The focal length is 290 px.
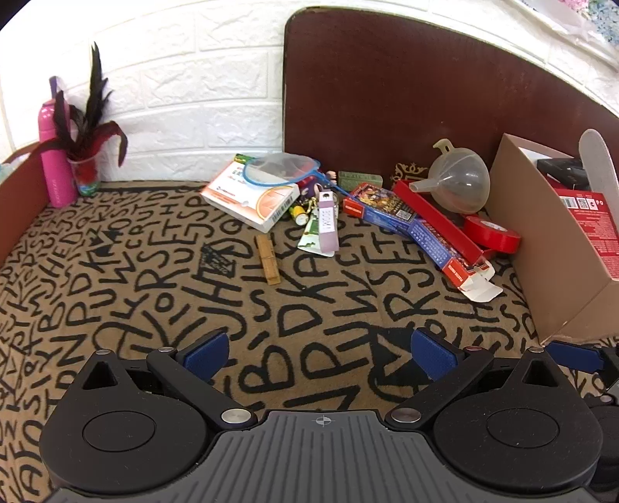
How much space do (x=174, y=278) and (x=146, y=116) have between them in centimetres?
28.1

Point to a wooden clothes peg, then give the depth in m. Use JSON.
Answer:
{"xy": [267, 260], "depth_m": 0.280}

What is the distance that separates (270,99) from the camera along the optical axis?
34.1 cm

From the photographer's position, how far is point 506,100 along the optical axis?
295 mm

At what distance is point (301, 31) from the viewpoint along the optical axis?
0.264 metres

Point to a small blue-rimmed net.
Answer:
[280,166]

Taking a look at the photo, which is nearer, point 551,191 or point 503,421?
point 503,421

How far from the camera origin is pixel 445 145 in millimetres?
350

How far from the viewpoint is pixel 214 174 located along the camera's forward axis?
16.65 inches

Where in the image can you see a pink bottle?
[53,158]

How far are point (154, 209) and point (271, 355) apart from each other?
27.4cm

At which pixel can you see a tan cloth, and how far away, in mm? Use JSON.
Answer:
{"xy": [154, 279], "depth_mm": 265}

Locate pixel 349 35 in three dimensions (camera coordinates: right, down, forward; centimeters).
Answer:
(3.4, -27.3, 26.6)

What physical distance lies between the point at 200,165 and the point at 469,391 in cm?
45.7

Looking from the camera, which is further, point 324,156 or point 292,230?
point 324,156

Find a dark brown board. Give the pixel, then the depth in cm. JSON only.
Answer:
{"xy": [387, 96], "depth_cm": 32.0}

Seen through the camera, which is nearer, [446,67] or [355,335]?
[355,335]

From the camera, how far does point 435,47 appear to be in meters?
0.264

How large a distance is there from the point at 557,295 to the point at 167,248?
1.394 feet

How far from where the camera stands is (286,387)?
206mm

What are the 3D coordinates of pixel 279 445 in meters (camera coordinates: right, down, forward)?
(-0.008, 0.036, 0.049)

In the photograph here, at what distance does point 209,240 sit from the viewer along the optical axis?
0.309 m
